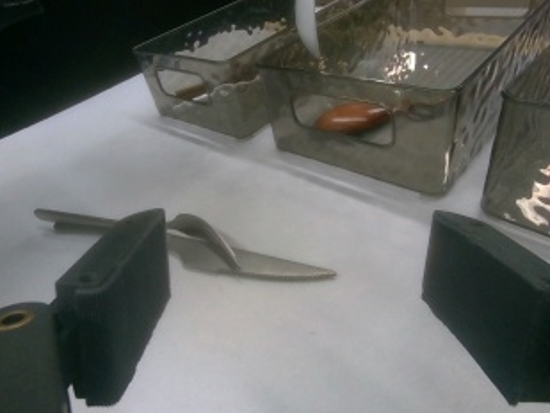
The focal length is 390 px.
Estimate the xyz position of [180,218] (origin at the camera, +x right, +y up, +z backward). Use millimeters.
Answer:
(-66, -8, -270)

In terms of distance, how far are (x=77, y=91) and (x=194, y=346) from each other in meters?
1.135

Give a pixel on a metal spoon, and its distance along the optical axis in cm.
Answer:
[202,232], 25.9 cm

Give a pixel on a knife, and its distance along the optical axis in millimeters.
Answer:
(267, 262), 238 millimeters

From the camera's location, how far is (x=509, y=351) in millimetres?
72

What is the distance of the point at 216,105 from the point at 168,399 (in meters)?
0.254

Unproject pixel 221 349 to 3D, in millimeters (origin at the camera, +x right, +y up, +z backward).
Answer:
(-28, -75, -201)

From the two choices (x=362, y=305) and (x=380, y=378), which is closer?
(x=380, y=378)

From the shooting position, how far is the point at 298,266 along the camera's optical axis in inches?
9.18

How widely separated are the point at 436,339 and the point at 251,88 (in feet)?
0.820

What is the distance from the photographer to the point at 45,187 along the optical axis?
1.199ft

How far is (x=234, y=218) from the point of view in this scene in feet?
0.925

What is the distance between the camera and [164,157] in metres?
0.370

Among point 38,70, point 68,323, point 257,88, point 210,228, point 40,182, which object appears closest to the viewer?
point 68,323

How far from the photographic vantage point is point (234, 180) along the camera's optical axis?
0.318 meters

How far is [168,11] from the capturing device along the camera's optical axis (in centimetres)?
117.4

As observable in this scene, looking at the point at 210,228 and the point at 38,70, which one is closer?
the point at 210,228

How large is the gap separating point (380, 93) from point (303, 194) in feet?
0.295

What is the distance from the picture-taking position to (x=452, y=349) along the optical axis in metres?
0.182
